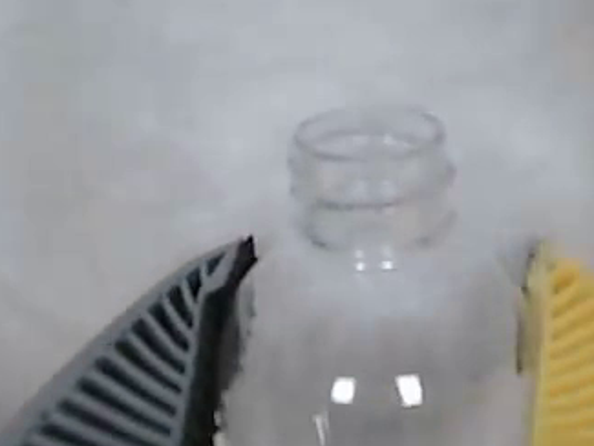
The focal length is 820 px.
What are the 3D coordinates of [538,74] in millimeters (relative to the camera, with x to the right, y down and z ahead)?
(35, -22, 117)

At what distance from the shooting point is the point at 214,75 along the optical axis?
0.12m

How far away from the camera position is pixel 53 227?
0.13 m

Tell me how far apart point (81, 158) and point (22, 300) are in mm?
27

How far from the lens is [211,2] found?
0.365 ft

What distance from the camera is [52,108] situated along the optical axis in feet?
0.39

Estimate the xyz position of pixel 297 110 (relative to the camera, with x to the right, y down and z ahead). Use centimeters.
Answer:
(0.0, -1.6, 11.9)

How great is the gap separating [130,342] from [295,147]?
0.04 meters

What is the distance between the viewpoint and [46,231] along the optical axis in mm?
129

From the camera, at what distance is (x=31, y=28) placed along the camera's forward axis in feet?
0.37

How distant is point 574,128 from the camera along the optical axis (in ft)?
0.40

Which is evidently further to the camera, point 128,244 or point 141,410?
point 128,244

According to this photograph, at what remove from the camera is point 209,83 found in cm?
11.7

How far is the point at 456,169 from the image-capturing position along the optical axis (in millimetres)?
125

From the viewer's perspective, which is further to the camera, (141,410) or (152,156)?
(152,156)

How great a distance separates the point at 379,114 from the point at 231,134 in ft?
0.07

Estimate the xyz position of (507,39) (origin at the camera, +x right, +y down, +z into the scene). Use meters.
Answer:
(0.030, -0.026, 0.114)

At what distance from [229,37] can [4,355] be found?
0.07 meters

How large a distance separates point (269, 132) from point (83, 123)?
27 millimetres
